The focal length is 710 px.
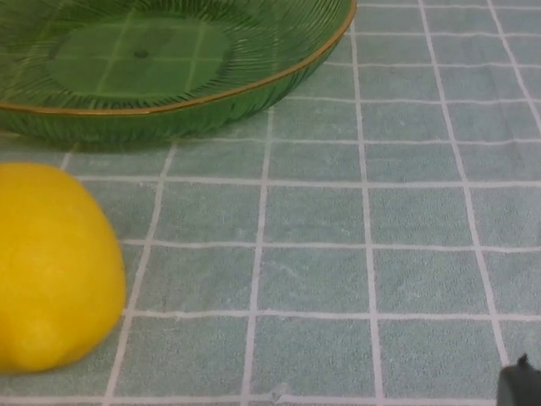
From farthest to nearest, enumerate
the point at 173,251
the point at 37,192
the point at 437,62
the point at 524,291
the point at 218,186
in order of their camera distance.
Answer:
1. the point at 437,62
2. the point at 218,186
3. the point at 173,251
4. the point at 524,291
5. the point at 37,192

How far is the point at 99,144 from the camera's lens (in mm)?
373

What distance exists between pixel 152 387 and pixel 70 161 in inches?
5.83

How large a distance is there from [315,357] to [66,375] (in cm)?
9.1

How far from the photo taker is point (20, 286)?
0.773 ft

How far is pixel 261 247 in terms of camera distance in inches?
12.28

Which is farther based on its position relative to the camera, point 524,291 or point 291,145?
point 291,145

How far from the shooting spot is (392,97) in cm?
40.7

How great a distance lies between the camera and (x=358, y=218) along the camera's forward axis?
0.325 m

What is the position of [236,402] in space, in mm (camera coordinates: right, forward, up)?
(-12, 250, -71)

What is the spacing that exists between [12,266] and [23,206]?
0.075 feet

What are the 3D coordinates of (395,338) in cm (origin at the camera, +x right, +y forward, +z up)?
(4.8, 27.0, -5.2)

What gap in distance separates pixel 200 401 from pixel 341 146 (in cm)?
16.7

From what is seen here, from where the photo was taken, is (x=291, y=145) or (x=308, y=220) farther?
(x=291, y=145)

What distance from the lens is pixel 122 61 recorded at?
0.446 m

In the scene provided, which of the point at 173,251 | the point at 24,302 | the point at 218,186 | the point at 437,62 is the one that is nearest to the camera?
the point at 24,302

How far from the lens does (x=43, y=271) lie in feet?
0.783

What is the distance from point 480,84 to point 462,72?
0.016 meters

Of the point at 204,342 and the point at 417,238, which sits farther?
the point at 417,238

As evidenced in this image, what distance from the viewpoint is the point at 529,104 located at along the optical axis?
0.397m

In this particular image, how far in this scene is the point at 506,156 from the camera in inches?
14.15

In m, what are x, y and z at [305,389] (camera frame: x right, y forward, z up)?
(0.013, 0.253, -0.067)

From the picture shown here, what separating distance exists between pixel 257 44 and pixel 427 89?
112mm
